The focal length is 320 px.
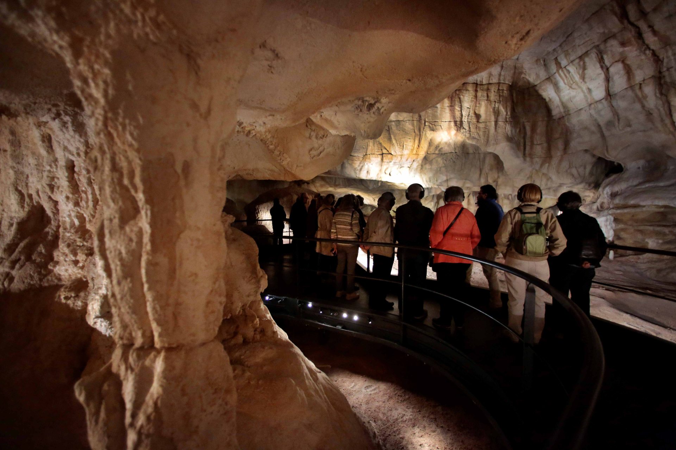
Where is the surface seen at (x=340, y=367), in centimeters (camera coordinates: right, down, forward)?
(4, 193, 427)

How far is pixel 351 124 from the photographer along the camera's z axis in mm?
3166

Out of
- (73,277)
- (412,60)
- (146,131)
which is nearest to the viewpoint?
(146,131)

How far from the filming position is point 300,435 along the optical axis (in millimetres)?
1930

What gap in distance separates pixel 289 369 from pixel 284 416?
0.97 ft

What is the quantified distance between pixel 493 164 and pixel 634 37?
4.08 metres

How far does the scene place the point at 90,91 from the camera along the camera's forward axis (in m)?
1.10

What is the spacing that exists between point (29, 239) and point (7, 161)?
0.44 m

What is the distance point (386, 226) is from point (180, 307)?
2.77 meters

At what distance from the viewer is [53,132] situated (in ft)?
5.28

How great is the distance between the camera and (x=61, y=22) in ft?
3.22

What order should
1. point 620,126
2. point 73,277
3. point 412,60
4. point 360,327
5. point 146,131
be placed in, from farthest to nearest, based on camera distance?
1. point 620,126
2. point 360,327
3. point 412,60
4. point 73,277
5. point 146,131

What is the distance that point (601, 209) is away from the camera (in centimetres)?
758

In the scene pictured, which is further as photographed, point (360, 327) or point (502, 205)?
point (502, 205)

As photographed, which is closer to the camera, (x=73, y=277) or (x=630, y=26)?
(x=73, y=277)

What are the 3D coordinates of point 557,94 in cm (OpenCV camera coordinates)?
(425, -253, 611)

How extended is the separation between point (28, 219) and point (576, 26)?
7.06 meters

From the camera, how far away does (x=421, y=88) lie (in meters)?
2.66

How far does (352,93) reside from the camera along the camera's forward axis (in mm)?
2672

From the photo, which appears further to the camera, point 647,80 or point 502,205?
point 502,205

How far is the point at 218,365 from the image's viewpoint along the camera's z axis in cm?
152

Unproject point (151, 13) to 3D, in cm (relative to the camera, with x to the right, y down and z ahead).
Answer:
(-61, -69, 103)

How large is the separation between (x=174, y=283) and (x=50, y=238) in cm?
106
